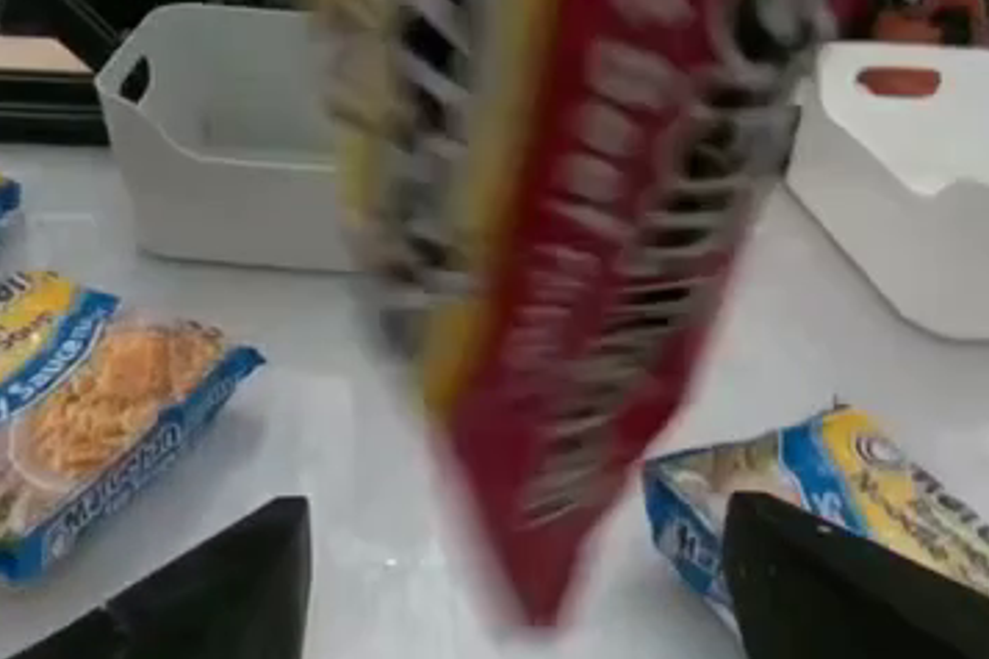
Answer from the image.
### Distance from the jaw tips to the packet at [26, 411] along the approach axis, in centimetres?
16.9 centimetres

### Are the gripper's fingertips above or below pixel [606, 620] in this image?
Above

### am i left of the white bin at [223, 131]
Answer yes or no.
No

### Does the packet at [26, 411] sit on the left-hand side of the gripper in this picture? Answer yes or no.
Yes

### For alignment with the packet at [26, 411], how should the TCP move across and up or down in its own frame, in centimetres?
Left 14.0 centimetres; down 5.6 centimetres

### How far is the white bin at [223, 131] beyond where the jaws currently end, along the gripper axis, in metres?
0.421 metres

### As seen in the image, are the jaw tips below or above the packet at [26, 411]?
Below

